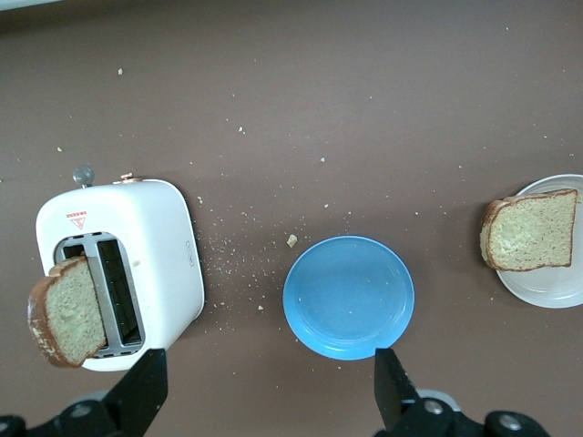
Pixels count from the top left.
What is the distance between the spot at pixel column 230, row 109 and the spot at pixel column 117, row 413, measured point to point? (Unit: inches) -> Roughly 18.6 inches.
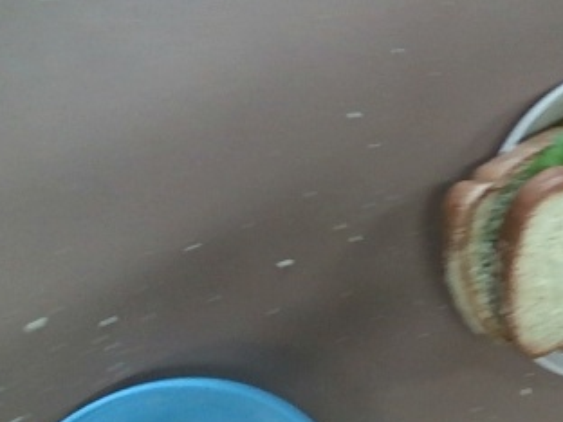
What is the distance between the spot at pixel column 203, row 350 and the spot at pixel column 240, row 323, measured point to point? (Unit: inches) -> Roughly 1.0 inches.
